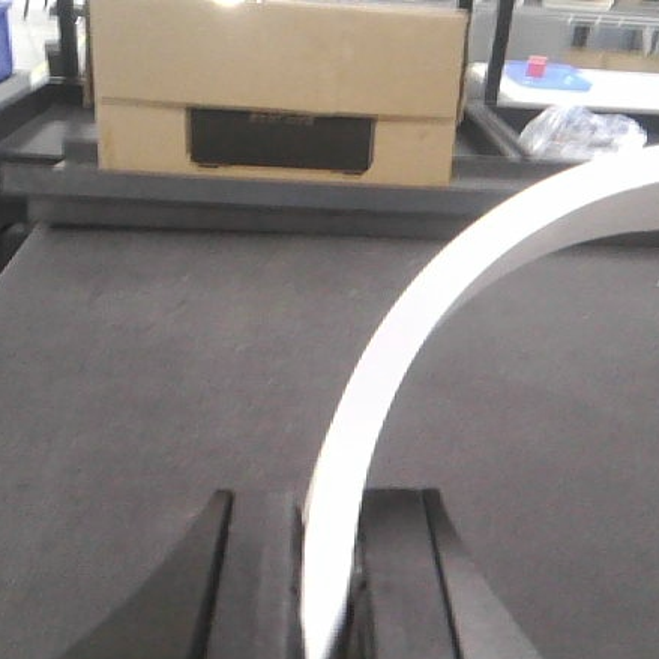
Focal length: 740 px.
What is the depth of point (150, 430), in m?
0.619
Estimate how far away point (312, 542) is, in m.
0.096
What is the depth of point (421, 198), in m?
0.970
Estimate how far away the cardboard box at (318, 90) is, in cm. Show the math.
Real size ≈ 45.0 cm
Opposite edges: (95, 83), (458, 96)
Apparent size = sqrt((458 - 95)^2 + (96 - 83)^2) = 363 px
Depth = focal length * real size / apparent size = 740 * 45.0 / 363 = 91.7 cm
